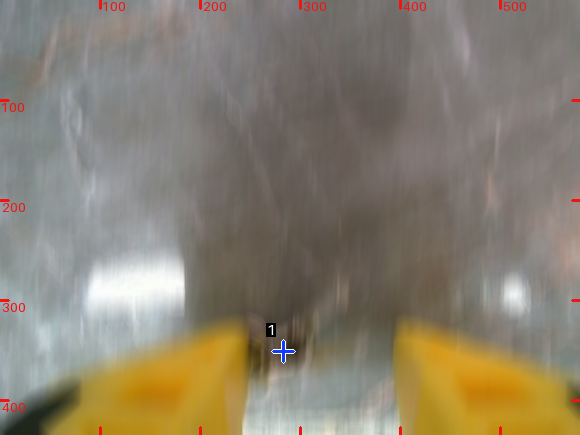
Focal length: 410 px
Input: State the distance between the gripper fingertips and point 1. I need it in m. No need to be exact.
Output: 0.01
